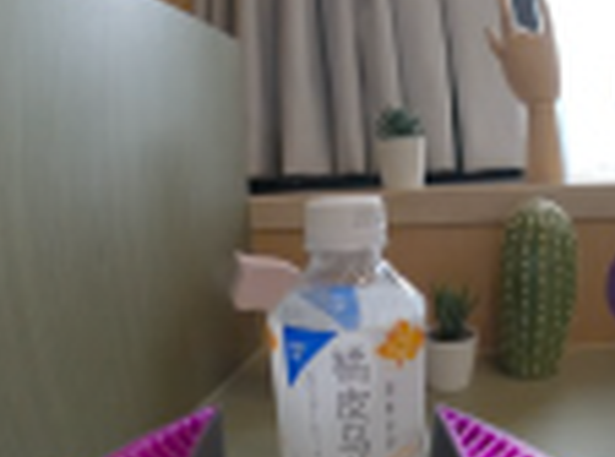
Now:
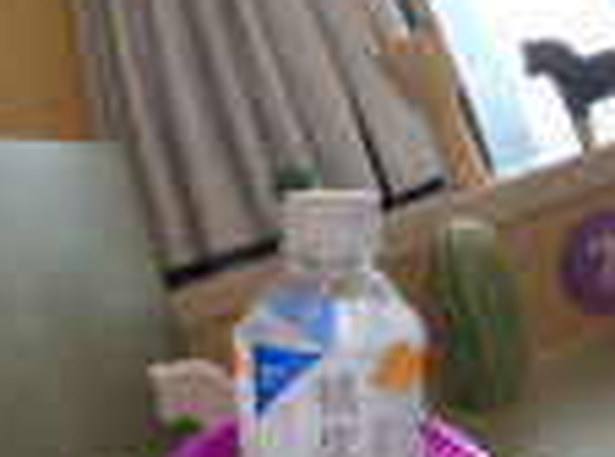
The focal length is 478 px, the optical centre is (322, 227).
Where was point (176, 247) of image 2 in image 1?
[251, 159]
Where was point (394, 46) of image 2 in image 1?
[515, 37]
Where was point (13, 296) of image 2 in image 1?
[130, 147]
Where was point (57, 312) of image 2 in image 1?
[161, 177]
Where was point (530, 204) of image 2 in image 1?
[602, 210]
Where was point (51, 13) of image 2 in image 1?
out of view
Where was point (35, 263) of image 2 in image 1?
[155, 124]
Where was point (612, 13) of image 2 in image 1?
out of view
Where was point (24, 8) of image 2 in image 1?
out of view
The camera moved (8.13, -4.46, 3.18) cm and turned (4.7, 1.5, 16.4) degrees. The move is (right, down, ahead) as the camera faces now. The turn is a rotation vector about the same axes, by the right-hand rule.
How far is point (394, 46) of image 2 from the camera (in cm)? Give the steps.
Match in image 1: (515, 37)
Lens distortion: too large to triangulate
Depth by eye ≈ 56.8 cm
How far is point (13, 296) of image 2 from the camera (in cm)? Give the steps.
Match in image 1: (130, 147)
Lens distortion: too large to triangulate
Depth by eye ≈ 33.0 cm
